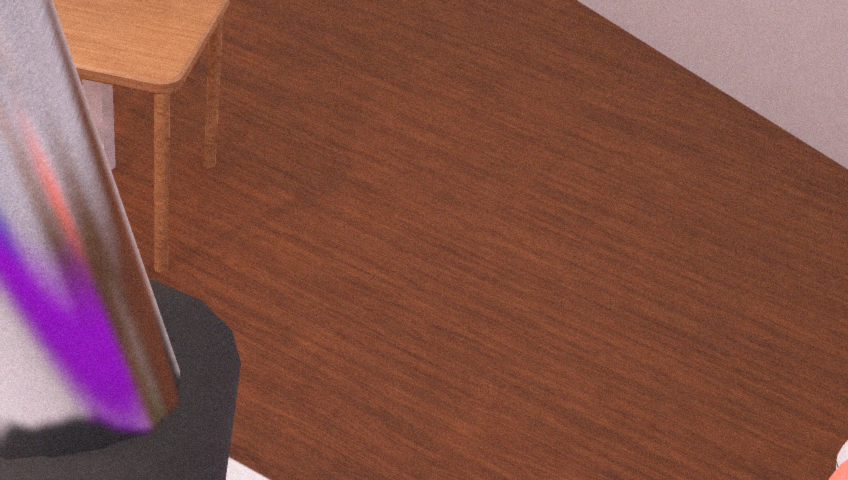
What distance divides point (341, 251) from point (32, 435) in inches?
69.04

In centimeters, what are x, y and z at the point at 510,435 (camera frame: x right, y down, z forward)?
(16.4, 37.1, 171.5)

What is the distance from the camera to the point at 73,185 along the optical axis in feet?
0.780

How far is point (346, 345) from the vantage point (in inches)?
71.28

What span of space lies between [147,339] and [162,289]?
2.35 inches

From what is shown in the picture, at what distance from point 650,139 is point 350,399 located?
1380mm

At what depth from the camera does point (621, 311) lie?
2048 mm

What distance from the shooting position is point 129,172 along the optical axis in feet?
6.864

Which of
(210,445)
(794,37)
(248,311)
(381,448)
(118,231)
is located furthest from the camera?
(794,37)

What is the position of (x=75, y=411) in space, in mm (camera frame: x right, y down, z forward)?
(-104, 51, 270)

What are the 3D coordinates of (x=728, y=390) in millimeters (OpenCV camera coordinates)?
(647, 320, 1919)

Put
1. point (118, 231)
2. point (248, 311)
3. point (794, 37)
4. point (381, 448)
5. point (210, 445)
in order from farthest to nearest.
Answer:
point (794, 37) → point (248, 311) → point (381, 448) → point (210, 445) → point (118, 231)

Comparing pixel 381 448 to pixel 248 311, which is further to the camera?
pixel 248 311

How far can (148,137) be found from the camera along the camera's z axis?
2.207 meters

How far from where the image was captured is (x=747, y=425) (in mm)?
1852

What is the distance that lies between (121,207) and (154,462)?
8.4 centimetres

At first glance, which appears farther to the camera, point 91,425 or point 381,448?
point 381,448

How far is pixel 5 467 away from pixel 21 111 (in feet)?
0.405

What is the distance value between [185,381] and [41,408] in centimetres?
6.2

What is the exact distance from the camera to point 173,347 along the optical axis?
1.071 ft

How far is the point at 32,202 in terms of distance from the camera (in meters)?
0.228

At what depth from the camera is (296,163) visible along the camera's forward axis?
2.240 metres
